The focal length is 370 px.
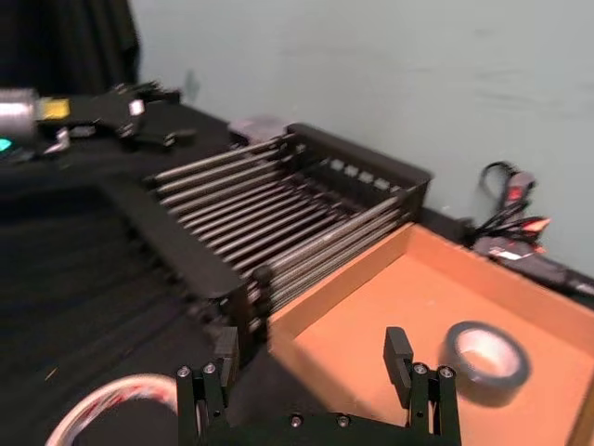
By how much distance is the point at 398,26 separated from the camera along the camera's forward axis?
0.441 metres

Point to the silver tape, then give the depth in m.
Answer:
(484, 360), 0.298 m

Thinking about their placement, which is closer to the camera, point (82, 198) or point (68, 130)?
point (68, 130)

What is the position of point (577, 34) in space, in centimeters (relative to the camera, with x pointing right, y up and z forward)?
(24.8, 17.3, 32.4)

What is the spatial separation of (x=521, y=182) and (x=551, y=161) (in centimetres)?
3.5

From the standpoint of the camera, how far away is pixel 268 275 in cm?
26.1

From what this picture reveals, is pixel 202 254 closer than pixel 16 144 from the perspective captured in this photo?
Yes

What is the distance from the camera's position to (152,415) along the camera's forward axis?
0.829ft

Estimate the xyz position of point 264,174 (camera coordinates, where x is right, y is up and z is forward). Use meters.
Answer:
(-0.048, 0.074, 0.503)

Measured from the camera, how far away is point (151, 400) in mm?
261

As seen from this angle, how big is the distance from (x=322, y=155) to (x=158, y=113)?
20.33 inches

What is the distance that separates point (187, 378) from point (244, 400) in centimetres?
13.2

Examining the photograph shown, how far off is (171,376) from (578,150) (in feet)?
1.393

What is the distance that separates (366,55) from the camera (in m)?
0.489

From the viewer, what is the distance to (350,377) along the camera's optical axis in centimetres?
28.2

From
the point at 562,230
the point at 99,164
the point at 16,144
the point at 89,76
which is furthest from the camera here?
the point at 89,76

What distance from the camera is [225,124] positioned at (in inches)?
30.51

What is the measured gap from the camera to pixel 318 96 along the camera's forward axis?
0.578 m
